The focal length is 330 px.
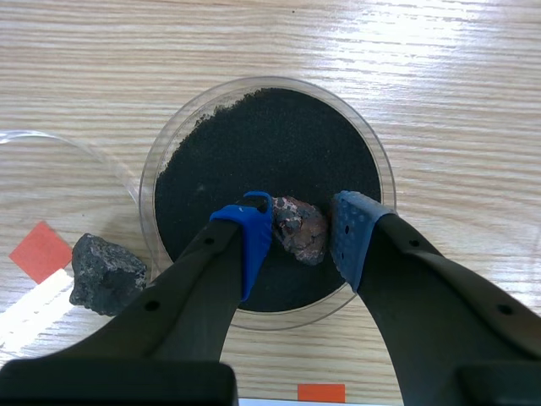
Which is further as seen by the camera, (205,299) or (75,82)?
(75,82)

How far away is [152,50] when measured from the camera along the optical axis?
5.02 inches

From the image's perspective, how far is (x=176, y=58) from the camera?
0.419 feet

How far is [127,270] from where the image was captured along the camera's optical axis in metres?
0.123

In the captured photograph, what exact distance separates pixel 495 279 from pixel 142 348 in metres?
0.137

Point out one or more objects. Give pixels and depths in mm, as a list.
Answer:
- mineral [301, 233]: 145 mm
- rough grey stone [106, 273]: 118 mm
- dish [148, 182]: 132 mm

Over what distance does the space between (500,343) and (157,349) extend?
69 mm

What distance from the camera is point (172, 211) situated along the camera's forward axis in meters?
0.132

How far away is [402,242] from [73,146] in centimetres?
12.9

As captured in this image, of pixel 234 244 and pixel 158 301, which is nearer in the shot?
pixel 158 301

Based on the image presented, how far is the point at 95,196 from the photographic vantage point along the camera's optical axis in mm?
134

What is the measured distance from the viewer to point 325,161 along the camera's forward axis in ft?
0.424

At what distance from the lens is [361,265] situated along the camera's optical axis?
12.5 centimetres

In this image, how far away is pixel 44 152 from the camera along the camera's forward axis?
0.434 ft

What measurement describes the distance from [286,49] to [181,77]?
42 mm

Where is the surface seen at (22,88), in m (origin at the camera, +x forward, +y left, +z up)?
(0.130, 0.099, 0.048)

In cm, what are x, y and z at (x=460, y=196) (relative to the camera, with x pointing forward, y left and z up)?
(13.2, -7.5, 0.5)

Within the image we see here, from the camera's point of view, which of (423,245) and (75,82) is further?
(75,82)
